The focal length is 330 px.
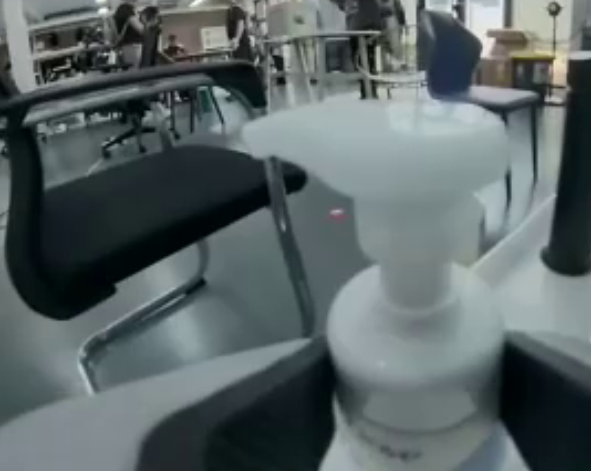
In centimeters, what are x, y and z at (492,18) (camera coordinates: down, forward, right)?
(-272.2, 310.4, 233.7)

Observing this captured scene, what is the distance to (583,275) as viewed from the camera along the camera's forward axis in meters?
0.206

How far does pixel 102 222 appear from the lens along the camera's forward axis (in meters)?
0.546

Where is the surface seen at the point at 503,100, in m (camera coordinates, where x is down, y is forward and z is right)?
(-0.512, 1.034, 0.779)

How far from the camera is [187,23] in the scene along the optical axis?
4.834m

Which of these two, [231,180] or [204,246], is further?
[204,246]

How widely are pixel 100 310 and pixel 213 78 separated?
948 mm

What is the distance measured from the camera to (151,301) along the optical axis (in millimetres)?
1034

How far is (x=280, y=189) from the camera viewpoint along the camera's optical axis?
57.3 cm

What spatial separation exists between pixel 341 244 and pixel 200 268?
1.537 ft

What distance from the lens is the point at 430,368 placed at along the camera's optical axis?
7.0cm

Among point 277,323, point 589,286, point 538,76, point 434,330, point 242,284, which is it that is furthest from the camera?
point 538,76

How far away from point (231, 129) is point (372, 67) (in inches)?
53.53

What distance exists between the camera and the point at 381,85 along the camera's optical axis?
5.256 ft

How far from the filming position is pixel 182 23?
481.6 cm

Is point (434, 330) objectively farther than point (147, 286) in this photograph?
No

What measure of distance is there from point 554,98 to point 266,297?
368.3 cm

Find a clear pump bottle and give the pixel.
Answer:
(401, 365)
